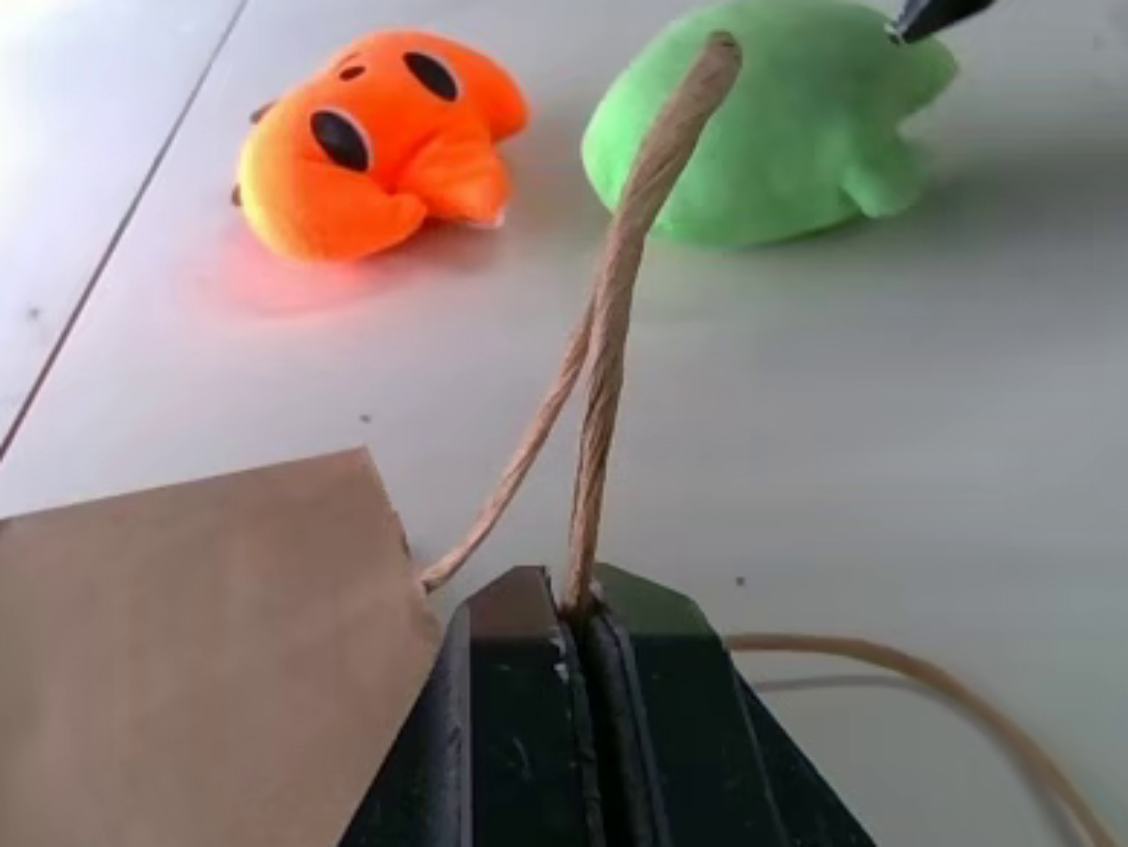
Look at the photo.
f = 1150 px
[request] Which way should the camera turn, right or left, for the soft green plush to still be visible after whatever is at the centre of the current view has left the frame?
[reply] right
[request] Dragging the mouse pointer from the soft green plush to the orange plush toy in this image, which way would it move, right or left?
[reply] left
